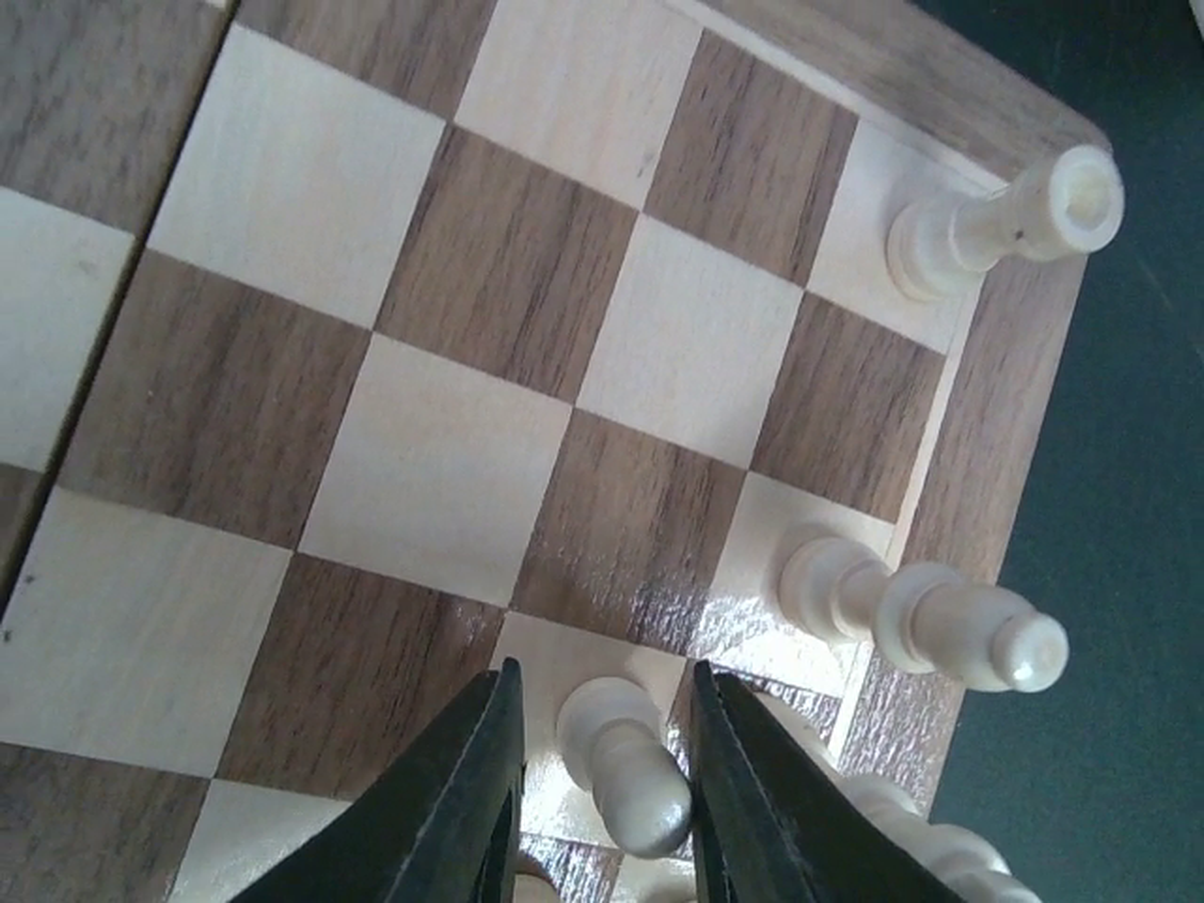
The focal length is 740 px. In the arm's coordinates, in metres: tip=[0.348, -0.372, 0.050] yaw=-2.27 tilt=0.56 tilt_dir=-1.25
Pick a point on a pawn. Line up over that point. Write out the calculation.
Pawn: pixel (608, 725)
Going straight down, the gripper lands at: (609, 711)
Gap right in the image ≈ 0.002 m
Gap up in the image ≈ -0.004 m
Image right, in the arm's axes = (cos(yaw), sin(yaw)) = (cos(-2.27), sin(-2.27)) = (-0.644, -0.765)
Image up, in the arm's axes = (-sin(yaw), cos(yaw)) = (0.765, -0.644)
Move = gap right * image right + gap up * image up = 0.002 * (-0.644, -0.765) + (-0.004) * (0.765, -0.644) = (-0.004, 0.001) m
New position = tip + move = (0.348, -0.372) + (-0.004, 0.001) = (0.344, -0.371) m
Length of the move = sqrt((-0.004)^2 + 0.001^2) = 0.004 m
Lined up before the move (within 0.02 m)? 0.004 < 0.02, so yes
